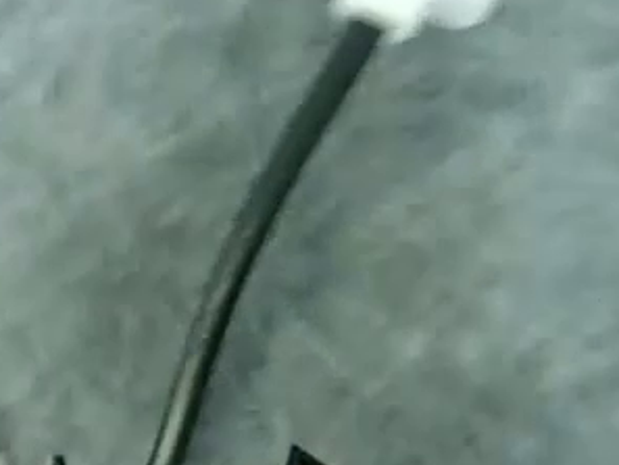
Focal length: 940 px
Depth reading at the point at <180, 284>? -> That's 6.0 inches.
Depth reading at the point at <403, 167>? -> That's 6.0 inches.
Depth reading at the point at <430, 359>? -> That's 5.8 inches.
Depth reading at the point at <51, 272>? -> That's 6.0 inches.
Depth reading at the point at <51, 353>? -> That's 5.9 inches.
